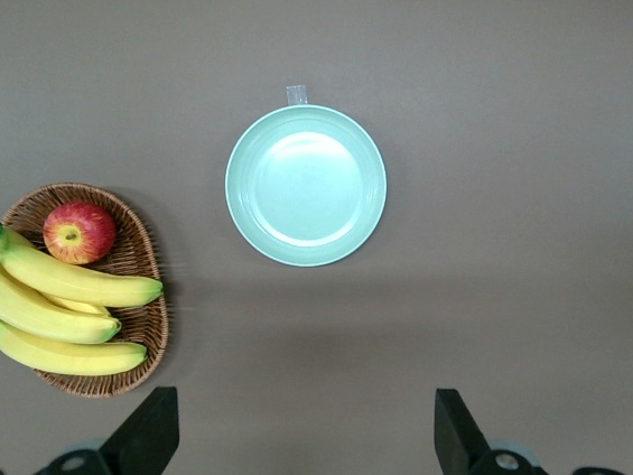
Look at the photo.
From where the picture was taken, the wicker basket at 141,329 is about 581 millimetres away.
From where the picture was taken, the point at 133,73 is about 557 millimetres away.
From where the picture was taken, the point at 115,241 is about 571 millimetres away.
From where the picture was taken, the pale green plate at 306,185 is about 551 millimetres away.
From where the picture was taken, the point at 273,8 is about 535 millimetres away.
